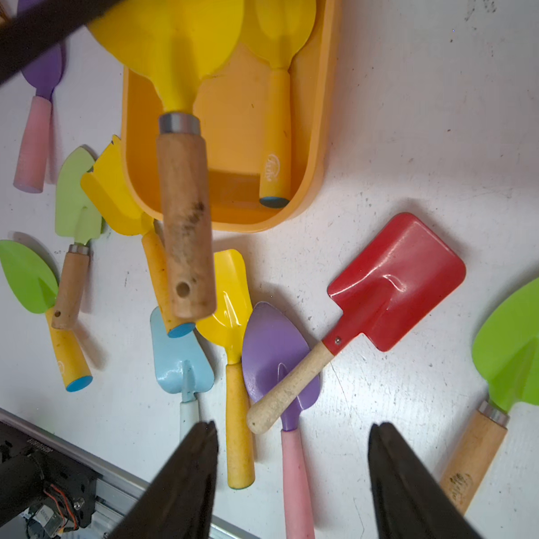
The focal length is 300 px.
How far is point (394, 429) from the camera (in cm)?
8.9
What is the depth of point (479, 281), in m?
0.23
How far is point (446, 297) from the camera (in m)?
0.22
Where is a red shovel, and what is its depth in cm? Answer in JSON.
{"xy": [395, 280], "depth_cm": 23.7}
